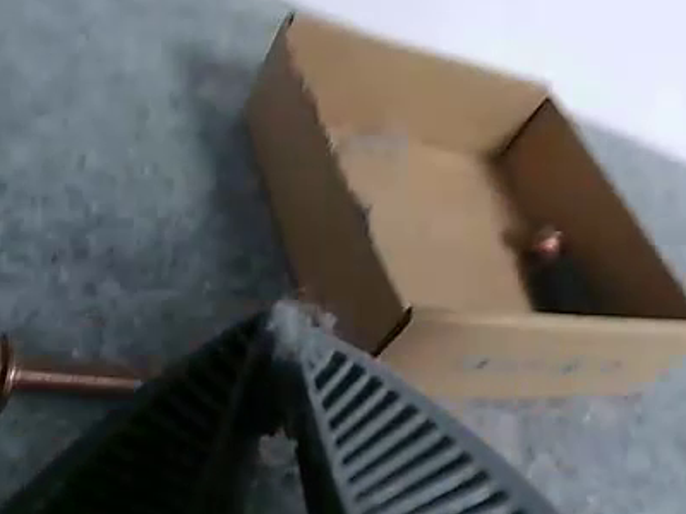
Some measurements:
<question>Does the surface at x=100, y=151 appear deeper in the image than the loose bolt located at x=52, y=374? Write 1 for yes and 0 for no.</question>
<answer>1</answer>
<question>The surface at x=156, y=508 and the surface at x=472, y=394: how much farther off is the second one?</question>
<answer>20.0 centimeters</answer>
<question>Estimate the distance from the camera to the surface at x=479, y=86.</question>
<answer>37.6 centimeters</answer>
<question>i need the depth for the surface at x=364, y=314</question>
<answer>24.7 centimeters</answer>
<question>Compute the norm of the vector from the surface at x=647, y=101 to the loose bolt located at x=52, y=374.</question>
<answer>43.6 centimeters</answer>
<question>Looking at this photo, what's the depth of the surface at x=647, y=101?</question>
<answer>51.4 centimeters</answer>
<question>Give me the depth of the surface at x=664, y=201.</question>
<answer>49.9 centimeters</answer>
